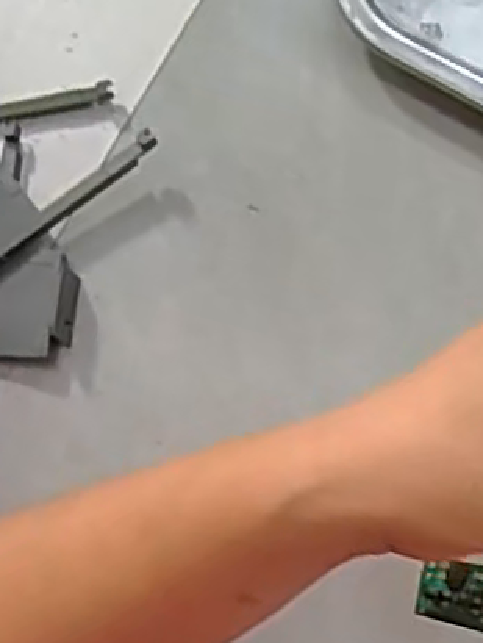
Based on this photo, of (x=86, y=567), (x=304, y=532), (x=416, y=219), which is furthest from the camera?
(x=416, y=219)

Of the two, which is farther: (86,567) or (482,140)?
(482,140)

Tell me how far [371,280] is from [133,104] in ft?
0.39

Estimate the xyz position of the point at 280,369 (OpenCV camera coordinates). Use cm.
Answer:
(1.4, 1.8, 38.5)

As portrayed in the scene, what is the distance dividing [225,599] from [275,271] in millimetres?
143

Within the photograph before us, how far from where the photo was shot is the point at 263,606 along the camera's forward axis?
11.46 inches

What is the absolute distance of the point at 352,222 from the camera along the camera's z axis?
397 mm

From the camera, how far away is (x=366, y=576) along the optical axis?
1.196 feet

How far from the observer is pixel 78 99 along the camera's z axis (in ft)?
1.35

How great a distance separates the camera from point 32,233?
393 millimetres

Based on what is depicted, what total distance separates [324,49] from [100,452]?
0.18 meters

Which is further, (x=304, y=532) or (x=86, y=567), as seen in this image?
(x=86, y=567)

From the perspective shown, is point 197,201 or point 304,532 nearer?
point 304,532

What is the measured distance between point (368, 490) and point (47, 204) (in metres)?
0.20

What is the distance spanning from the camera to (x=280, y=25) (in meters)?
0.42

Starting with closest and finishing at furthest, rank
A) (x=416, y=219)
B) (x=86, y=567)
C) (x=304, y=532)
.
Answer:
(x=304, y=532)
(x=86, y=567)
(x=416, y=219)

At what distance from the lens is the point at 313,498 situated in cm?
24.9

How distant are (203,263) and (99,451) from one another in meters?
0.08

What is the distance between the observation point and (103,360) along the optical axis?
1.276 feet

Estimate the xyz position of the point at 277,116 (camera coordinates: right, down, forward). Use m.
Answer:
(0.014, -0.081, 0.413)

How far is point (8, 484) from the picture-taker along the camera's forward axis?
1.248ft

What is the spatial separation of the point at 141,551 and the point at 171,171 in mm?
175

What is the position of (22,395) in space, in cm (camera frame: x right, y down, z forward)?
(-8.0, 2.7, 38.8)
